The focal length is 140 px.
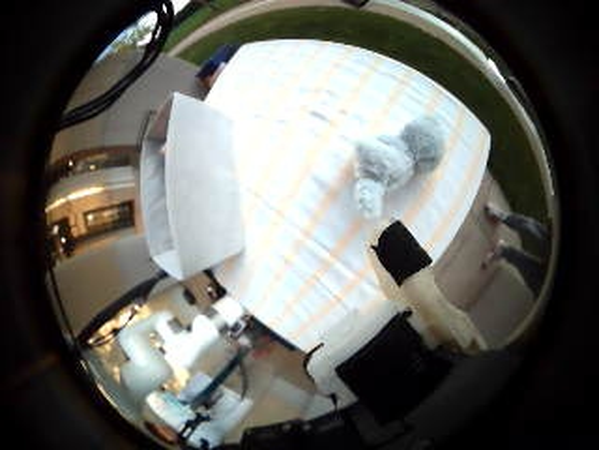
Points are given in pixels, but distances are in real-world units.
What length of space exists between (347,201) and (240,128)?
0.942 feet

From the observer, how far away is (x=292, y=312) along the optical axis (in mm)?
312

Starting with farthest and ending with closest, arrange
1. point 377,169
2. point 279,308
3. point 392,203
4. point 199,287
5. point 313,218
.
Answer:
point 199,287
point 279,308
point 313,218
point 392,203
point 377,169

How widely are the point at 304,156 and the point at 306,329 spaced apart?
15.62 inches

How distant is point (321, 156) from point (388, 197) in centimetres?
13.1

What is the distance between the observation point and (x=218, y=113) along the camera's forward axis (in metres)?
0.23

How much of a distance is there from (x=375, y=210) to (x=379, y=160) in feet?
0.18

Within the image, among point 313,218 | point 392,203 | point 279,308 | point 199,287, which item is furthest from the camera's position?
point 199,287

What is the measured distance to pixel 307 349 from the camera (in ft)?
1.06

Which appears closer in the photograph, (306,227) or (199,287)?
(306,227)

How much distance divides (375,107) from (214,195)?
332mm

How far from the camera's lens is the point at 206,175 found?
22.6cm

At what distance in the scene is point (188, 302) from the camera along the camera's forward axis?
2.21 m

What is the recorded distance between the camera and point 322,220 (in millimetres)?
249

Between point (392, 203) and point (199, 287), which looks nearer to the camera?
point (392, 203)

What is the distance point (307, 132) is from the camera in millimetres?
230

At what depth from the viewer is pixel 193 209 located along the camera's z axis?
0.671 feet

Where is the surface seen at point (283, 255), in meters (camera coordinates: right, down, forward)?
(-0.032, 0.072, 0.291)

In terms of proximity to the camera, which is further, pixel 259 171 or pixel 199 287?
pixel 199 287

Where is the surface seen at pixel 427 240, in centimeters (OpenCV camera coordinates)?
(21.9, 3.3, 18.7)

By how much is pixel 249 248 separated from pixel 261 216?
0.285 feet

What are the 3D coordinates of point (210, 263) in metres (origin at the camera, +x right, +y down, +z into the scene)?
(-0.167, 0.079, 0.236)

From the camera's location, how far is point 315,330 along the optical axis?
0.983ft
